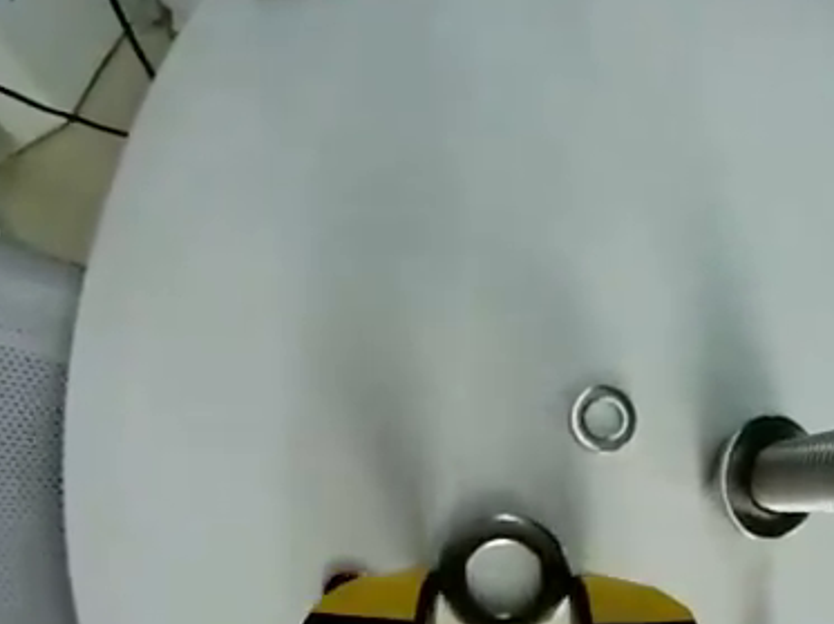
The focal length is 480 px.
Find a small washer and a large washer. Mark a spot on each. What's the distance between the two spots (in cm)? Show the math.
Small washer: pixel (604, 417), depth ~ 13.4 cm
Large washer: pixel (504, 575), depth ~ 12.4 cm
Offset across the image ~ 5.3 cm
Depth offset = 13.4 - 12.4 = 1.0 cm
Distance = sqrt(offset across the image**2 + depth offset**2) = sqrt(5.3**2 + 1.0**2) = 5.4 cm
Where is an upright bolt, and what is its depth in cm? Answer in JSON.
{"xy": [823, 466], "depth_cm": 8.0}
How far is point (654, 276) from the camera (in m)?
0.144
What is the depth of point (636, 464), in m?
0.131
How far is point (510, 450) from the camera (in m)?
0.133
